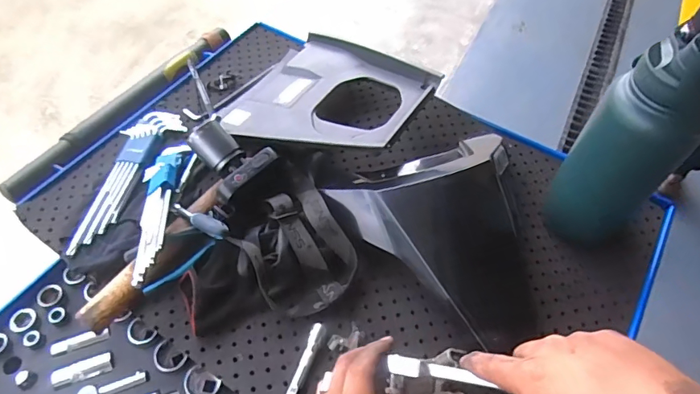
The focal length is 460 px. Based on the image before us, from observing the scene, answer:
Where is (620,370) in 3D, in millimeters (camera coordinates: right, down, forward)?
(161, 103, 274)

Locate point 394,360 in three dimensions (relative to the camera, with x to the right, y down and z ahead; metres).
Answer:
(0.037, 0.136, 0.382)

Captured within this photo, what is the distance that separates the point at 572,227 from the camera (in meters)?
0.522

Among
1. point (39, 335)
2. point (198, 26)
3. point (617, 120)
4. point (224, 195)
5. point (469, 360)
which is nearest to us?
point (469, 360)

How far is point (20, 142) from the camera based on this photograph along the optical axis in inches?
76.73

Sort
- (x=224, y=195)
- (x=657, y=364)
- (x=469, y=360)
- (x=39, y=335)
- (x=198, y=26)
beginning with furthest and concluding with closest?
(x=198, y=26) → (x=39, y=335) → (x=224, y=195) → (x=469, y=360) → (x=657, y=364)

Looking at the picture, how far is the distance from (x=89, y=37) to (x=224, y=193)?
2.315 m

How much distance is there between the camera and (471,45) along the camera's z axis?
2296mm

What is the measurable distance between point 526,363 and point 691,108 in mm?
1507

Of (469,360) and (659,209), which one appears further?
(659,209)

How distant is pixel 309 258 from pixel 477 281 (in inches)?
7.72

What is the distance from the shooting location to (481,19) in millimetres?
2450

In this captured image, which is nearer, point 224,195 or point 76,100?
point 224,195

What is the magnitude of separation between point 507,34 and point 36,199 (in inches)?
94.95

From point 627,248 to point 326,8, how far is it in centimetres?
254.5

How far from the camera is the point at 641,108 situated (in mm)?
401

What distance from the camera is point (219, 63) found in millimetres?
732

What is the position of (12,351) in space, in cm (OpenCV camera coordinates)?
(-40.2, 18.5, 55.0)

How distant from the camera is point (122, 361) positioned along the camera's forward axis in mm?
545

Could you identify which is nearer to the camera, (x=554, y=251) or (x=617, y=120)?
(x=617, y=120)

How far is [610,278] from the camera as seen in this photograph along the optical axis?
20.17 inches

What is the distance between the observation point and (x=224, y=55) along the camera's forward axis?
2.435 feet

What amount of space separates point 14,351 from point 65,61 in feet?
6.914
